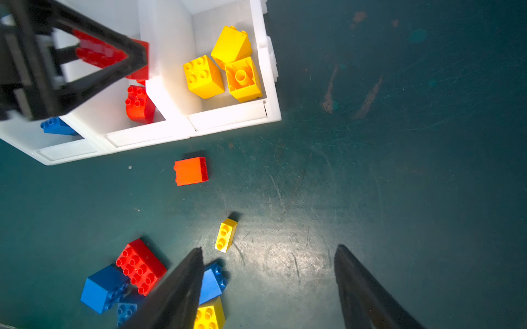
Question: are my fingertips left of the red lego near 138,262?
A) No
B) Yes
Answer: A

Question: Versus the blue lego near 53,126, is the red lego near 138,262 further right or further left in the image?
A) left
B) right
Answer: B

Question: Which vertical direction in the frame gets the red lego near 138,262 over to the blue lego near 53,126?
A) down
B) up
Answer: B

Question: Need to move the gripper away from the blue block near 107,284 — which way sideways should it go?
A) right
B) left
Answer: A

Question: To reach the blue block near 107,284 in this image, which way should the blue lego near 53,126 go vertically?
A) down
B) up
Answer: A

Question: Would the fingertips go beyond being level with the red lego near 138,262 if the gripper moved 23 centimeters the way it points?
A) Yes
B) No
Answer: A

